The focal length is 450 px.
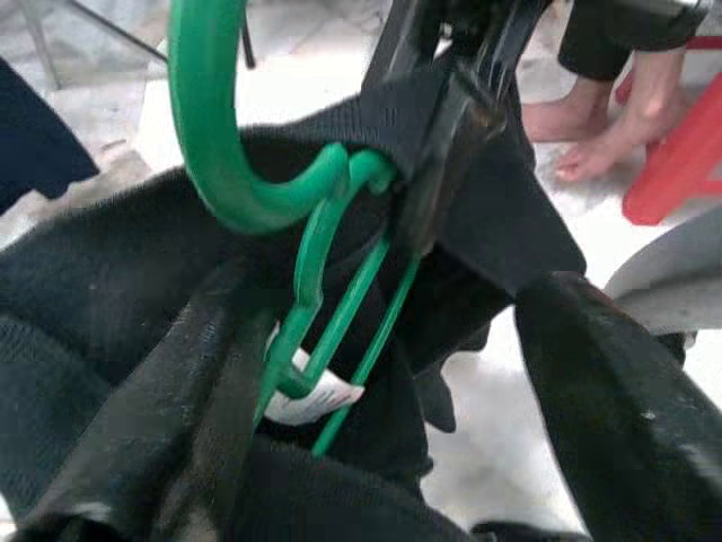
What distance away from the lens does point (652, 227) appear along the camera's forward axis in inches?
31.92

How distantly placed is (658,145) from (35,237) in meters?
0.889

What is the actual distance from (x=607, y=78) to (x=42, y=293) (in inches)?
34.98

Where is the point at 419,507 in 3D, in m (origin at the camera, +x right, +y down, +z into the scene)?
(0.013, 0.052, 0.101)

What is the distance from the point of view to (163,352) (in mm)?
65

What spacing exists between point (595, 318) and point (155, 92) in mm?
1196

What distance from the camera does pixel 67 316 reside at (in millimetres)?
89

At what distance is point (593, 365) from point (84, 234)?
95 millimetres

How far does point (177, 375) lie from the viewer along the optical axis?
6.1 centimetres

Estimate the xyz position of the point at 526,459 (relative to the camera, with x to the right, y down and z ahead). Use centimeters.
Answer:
(25.3, 28.6, 69.8)

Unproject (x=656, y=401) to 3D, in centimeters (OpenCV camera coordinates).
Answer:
(3.9, 1.7, 6.0)

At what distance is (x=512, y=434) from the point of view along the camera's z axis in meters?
0.712

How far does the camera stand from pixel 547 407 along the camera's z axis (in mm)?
85

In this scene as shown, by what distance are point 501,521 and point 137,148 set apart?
40.03 inches

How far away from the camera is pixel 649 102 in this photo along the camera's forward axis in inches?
27.09

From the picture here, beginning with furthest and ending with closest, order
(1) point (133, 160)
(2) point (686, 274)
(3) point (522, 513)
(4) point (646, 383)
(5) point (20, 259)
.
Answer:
(1) point (133, 160) > (3) point (522, 513) > (2) point (686, 274) > (5) point (20, 259) > (4) point (646, 383)

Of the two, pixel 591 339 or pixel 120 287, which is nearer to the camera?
pixel 591 339

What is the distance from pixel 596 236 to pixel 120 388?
0.884m

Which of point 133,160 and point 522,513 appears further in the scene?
point 133,160

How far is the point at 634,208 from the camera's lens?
0.801 meters

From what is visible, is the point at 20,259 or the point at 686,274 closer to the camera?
the point at 20,259

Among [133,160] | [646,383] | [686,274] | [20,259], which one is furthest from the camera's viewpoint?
[133,160]

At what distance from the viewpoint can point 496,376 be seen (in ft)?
2.446
